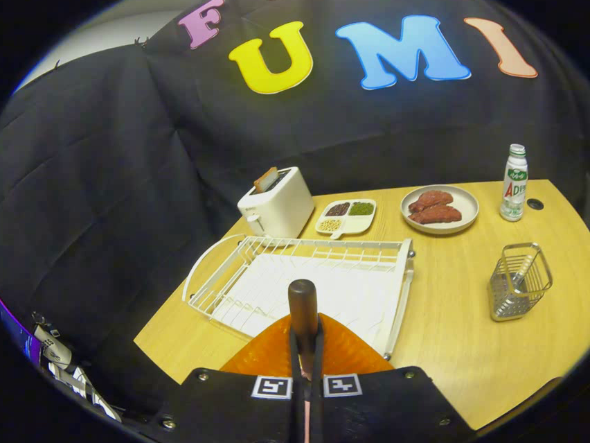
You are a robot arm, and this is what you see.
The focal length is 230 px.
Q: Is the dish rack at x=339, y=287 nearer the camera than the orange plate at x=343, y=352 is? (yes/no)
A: No.
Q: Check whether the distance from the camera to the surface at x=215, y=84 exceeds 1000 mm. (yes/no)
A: No.
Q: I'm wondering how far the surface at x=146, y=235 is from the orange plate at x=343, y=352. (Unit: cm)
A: Roughly 96.3 cm in a straight line.
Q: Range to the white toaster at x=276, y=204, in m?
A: I'd estimate 0.536 m.
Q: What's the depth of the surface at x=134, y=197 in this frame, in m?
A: I'd say 0.754 m.
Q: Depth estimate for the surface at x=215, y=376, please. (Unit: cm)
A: Roughly 6.4 cm from the viewpoint.
